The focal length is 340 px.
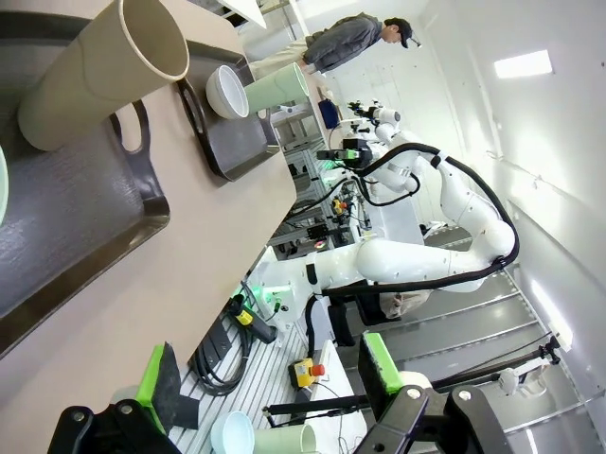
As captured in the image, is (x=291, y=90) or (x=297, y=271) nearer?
(x=291, y=90)

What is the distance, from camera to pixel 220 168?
0.574 m

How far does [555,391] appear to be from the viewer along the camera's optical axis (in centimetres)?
262.8

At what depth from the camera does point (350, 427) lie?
3.770 ft

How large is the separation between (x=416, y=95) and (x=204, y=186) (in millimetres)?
5428

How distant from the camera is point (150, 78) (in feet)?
0.689

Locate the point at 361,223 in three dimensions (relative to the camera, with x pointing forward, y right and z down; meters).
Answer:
(2.764, 0.531, -0.083)

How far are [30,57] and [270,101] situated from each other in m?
0.573

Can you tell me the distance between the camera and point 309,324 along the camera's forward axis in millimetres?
1133

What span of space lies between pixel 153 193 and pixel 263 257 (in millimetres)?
640

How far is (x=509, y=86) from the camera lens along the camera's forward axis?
294.5cm

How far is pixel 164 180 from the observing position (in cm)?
45.8

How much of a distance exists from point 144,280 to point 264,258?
66.3cm

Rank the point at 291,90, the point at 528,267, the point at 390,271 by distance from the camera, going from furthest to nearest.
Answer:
the point at 528,267 → the point at 390,271 → the point at 291,90

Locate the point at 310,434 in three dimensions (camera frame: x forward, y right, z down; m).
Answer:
(0.645, 0.030, 0.427)

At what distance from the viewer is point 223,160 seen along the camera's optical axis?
25.27 inches

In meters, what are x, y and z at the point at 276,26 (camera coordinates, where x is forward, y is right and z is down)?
(3.542, -0.225, -2.453)

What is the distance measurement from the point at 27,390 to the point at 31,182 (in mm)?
183

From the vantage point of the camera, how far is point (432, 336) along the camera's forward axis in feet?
13.359

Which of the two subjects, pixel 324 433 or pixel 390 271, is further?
pixel 324 433

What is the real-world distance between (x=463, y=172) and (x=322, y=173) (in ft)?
5.063

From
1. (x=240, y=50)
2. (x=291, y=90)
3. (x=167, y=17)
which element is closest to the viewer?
(x=167, y=17)
